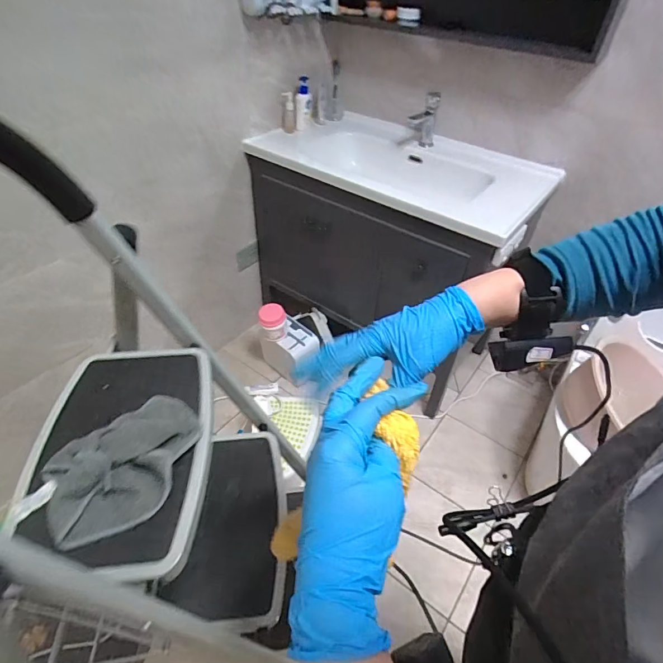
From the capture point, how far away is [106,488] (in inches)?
17.18

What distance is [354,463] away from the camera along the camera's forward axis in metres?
0.253

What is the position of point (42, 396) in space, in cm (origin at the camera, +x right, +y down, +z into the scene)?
(-77.8, 17.4, 113.7)

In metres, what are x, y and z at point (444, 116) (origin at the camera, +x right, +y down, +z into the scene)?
(0.336, -0.638, 1.254)

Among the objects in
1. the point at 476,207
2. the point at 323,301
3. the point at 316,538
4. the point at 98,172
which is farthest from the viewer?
the point at 323,301

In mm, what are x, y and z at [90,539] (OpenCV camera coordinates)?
(-236, 204, 414)

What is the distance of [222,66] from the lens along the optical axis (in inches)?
43.17

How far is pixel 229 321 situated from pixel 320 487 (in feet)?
4.669

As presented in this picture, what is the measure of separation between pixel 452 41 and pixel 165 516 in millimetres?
1230

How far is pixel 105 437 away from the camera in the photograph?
0.454m

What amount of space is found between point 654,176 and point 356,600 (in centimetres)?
137.1

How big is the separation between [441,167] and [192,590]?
1212 mm

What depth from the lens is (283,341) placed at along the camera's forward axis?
4.888 ft

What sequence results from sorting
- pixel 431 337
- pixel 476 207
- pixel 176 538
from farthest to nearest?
pixel 476 207
pixel 176 538
pixel 431 337

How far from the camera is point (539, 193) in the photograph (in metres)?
1.230

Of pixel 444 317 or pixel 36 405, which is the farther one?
pixel 36 405

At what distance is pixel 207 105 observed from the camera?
3.749ft

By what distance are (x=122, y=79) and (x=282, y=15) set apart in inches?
16.31

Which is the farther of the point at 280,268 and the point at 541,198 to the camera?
the point at 280,268

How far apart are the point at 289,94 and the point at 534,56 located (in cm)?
66.8

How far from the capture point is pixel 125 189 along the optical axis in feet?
3.617

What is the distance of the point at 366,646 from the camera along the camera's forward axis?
205 millimetres

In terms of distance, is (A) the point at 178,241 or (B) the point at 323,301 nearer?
(A) the point at 178,241
